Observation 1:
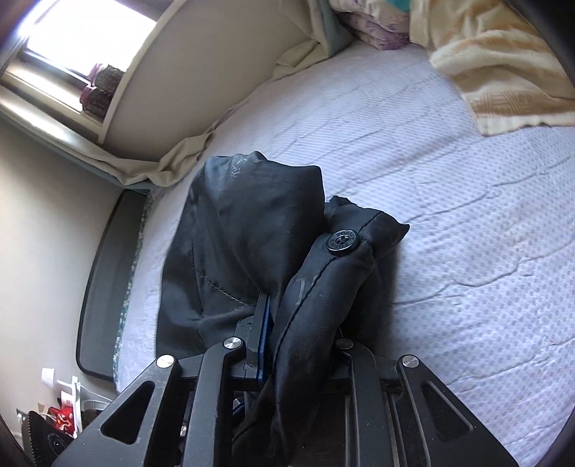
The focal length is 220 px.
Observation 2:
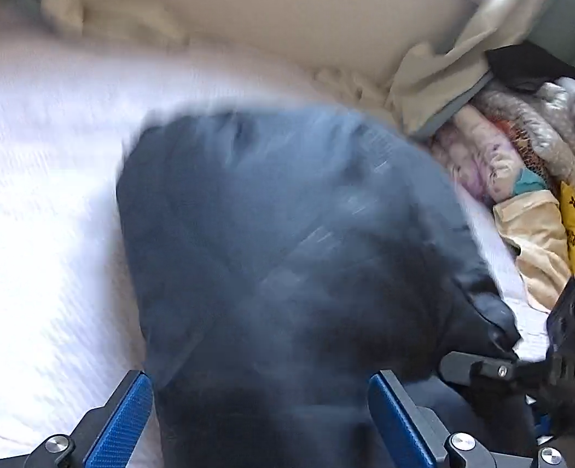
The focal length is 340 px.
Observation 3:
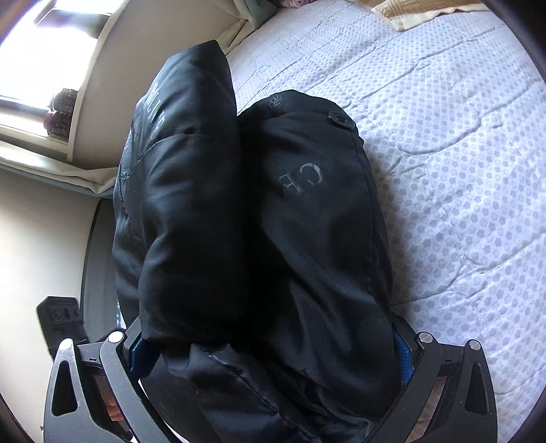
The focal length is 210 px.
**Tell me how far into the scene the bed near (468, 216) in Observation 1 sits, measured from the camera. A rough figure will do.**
143 millimetres.

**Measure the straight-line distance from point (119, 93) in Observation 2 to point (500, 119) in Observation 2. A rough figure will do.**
886 millimetres.

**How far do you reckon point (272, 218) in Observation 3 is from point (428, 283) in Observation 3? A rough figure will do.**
80 millimetres.

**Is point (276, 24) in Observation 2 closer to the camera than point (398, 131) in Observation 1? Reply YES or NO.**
NO.

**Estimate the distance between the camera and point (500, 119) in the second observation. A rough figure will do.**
747 millimetres.

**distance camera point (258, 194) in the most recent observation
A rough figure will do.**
86 millimetres.

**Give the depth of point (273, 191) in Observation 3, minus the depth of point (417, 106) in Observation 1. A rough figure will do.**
-133 millimetres.

